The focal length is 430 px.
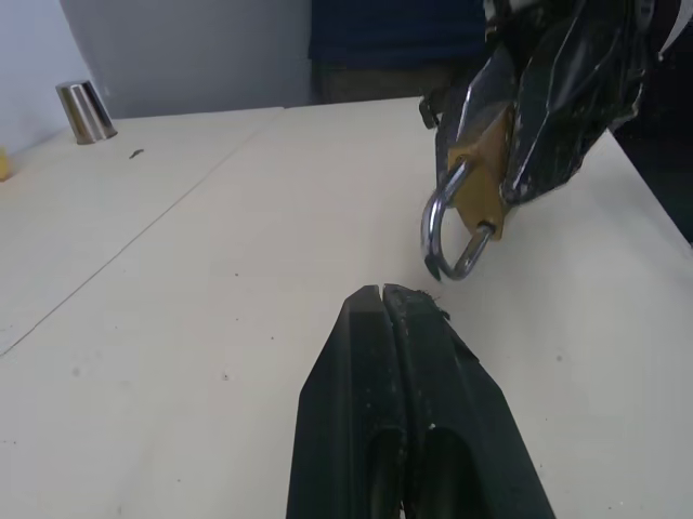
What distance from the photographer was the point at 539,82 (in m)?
0.099

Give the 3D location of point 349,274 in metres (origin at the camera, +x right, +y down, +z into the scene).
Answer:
(0.002, 0.008, 0.259)

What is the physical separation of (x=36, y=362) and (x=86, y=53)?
2.226 ft

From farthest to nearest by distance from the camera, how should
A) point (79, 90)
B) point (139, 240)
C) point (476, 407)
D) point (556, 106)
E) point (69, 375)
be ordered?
point (79, 90), point (139, 240), point (69, 375), point (556, 106), point (476, 407)

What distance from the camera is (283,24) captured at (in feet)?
2.680

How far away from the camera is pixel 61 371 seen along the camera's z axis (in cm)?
22.8

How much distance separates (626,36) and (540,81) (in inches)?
1.12

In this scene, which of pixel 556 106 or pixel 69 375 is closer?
pixel 556 106

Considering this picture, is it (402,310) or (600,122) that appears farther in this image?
(600,122)

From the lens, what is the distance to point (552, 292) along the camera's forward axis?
0.220 m

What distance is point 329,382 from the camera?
6.6 cm

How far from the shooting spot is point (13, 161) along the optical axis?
1.926ft

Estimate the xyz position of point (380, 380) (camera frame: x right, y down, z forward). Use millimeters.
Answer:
(5, 18, 63)

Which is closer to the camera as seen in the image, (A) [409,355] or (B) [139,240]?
(A) [409,355]

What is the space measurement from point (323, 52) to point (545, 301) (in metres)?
0.739

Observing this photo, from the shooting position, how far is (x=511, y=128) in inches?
3.89

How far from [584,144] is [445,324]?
63 mm

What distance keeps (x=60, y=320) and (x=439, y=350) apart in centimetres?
27.8

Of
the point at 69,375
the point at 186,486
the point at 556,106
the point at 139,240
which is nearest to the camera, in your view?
the point at 556,106

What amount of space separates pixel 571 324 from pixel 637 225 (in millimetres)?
108

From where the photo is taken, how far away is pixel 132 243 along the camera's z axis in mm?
338

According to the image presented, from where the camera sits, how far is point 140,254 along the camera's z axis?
0.321m

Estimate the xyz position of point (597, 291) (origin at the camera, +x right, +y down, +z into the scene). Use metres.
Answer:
(0.129, 0.015, 0.217)
